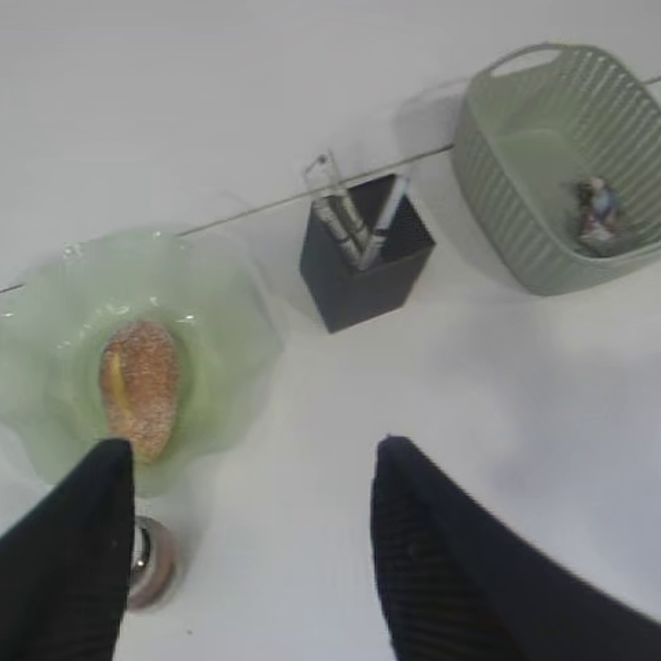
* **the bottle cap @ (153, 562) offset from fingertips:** Left by 5.4 centimetres, down by 20.5 centimetres and forward by 21.2 centimetres.
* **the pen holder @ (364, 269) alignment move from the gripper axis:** Right by 9.5 centimetres and down by 9.5 centimetres.
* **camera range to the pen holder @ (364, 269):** 54.9 centimetres.
